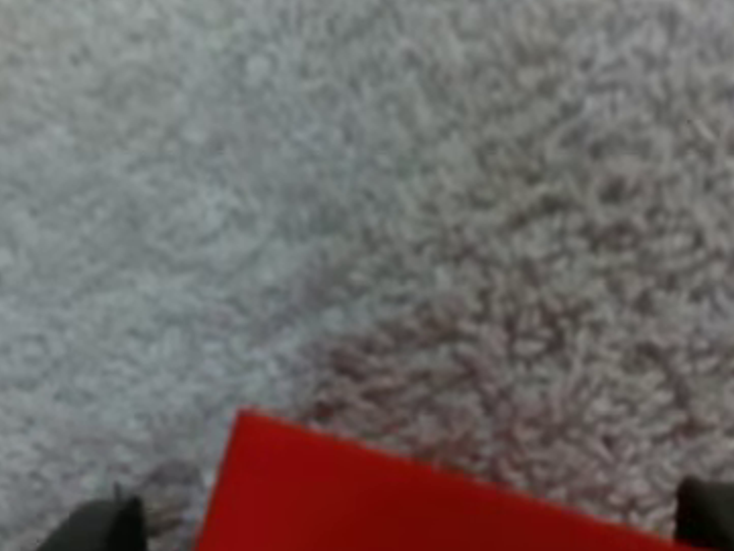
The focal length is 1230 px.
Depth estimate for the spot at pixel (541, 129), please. Looks like 13.5 cm.
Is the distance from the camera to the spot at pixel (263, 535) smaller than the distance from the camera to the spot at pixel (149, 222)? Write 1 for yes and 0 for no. 1
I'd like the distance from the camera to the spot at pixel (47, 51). Looks like 13.7 cm.
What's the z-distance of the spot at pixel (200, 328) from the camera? Its depth is about 13.2 cm.
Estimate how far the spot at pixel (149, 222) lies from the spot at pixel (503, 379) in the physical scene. Approximately 4.2 cm.
